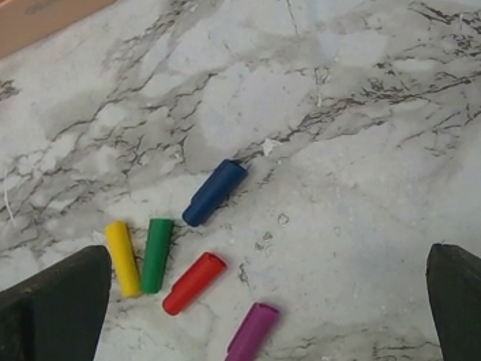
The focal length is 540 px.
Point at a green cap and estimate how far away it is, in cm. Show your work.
Pixel: (158, 241)
Edges: (149, 294), (162, 218)
Size in pixels = sqrt((162 - 149)^2 + (294 - 218)^2) = 77 px
Real size: about 4.2 cm
Distance from the camera = focal length * real size / size in pixels = 540 * 4.2 / 77 = 29.5 cm
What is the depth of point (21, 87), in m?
0.34
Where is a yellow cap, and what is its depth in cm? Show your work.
Pixel: (116, 230)
Edges: (114, 223), (132, 295)
Size in pixels = sqrt((132 - 114)^2 + (295 - 223)^2) = 74 px
Real size: about 4.1 cm
Distance from the camera = focal length * real size / size in pixels = 540 * 4.1 / 74 = 29.9 cm
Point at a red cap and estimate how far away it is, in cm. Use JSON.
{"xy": [203, 271], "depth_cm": 27.2}
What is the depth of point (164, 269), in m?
0.29
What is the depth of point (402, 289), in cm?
23.8
